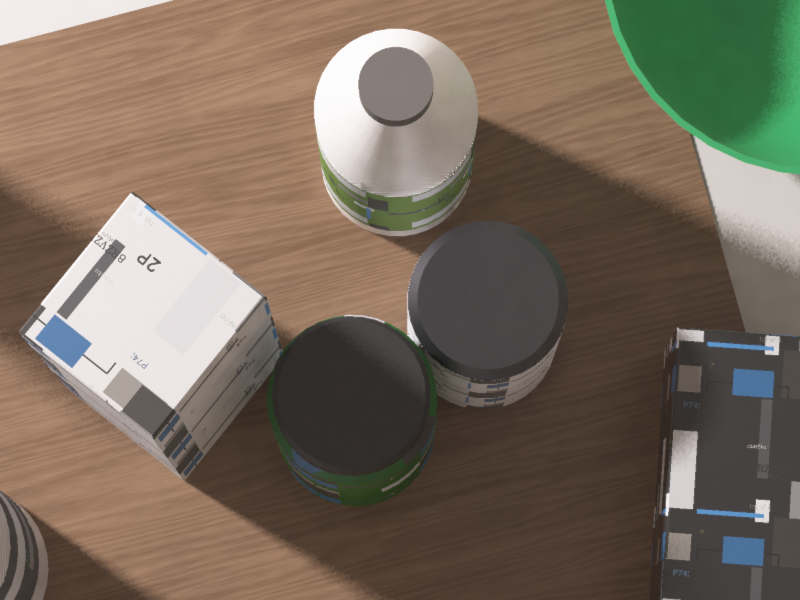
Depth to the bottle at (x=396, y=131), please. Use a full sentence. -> The bottle at (x=396, y=131) sits 1.41m from the camera.
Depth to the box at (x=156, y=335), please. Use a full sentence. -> The box at (x=156, y=335) sits 1.36m from the camera.
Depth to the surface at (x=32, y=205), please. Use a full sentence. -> The surface at (x=32, y=205) sits 1.56m from the camera.
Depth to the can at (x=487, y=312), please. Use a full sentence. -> The can at (x=487, y=312) sits 1.43m from the camera.
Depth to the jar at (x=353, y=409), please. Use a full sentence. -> The jar at (x=353, y=409) sits 1.41m from the camera.
